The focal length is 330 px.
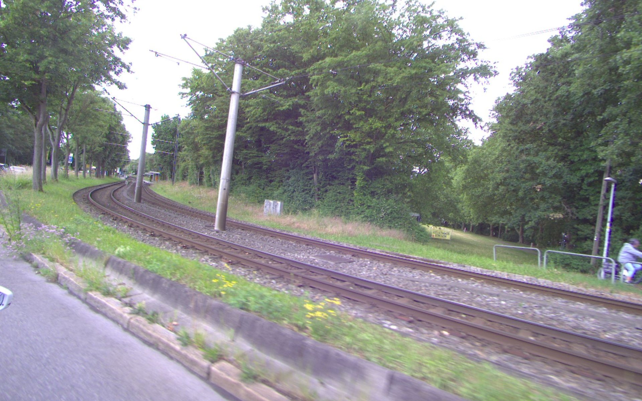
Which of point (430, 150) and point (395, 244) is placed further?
point (430, 150)

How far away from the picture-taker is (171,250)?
7507 millimetres

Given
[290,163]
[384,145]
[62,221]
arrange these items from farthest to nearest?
[290,163] > [384,145] > [62,221]

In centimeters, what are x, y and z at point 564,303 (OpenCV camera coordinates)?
(485, 182, 661)

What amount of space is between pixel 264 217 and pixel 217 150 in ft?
38.2

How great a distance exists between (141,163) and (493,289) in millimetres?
24210

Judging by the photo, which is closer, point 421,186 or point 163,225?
point 163,225

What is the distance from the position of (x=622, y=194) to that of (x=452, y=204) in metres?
26.0

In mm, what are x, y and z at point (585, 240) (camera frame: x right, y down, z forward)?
(13796, 1543, 17310)

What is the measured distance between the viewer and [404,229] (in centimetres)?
1923

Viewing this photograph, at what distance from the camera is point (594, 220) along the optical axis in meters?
17.4

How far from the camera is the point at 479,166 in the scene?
47932 millimetres

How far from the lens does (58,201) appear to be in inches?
542

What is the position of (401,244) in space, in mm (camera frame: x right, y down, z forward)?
(3477, 1482, 14444)

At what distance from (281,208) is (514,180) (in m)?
13.8

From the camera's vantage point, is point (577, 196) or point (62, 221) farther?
point (577, 196)

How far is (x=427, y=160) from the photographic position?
21735 millimetres

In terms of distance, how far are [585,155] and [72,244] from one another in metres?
20.1

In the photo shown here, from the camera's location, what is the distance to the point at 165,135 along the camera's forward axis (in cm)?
6227

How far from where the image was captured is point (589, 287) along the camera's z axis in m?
9.22

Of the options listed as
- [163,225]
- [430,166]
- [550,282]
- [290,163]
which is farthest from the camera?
[290,163]

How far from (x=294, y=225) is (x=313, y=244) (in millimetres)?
6380

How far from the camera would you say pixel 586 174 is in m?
16.0
